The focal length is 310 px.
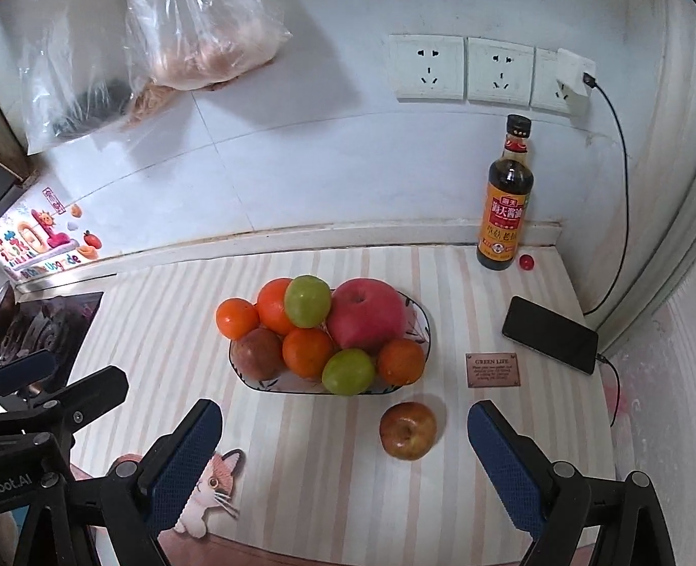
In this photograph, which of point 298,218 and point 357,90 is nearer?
point 357,90

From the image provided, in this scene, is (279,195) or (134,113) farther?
(279,195)

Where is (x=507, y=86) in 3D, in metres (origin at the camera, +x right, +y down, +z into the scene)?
(0.192, -0.246, 0.294)

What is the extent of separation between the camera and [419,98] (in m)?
0.34

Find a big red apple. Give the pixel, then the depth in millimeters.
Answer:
[367,314], 347 millimeters

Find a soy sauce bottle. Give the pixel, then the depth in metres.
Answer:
(506, 213), 0.375 metres

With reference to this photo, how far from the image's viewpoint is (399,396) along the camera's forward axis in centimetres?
36.4

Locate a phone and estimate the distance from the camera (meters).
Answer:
[549, 335], 0.369 meters

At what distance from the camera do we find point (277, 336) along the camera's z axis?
1.288 feet

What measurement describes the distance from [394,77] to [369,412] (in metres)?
0.40

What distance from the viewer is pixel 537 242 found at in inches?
18.74

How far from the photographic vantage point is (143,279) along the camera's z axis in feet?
1.94

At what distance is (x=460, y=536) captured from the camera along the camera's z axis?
24.3 cm

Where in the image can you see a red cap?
[527,261]

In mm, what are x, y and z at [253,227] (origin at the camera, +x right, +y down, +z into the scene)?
(-166, -100, 535)

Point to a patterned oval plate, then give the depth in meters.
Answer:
(422, 319), 0.396 meters

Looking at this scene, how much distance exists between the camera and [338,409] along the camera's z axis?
365 millimetres

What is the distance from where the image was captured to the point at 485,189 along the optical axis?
431 mm

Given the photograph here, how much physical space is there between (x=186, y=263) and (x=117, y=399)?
54.1cm

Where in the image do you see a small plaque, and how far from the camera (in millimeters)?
(492, 369), 364 millimeters

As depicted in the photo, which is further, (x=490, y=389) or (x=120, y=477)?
(x=490, y=389)

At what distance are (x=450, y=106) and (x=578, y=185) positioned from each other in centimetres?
24.7

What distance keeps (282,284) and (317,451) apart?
214mm
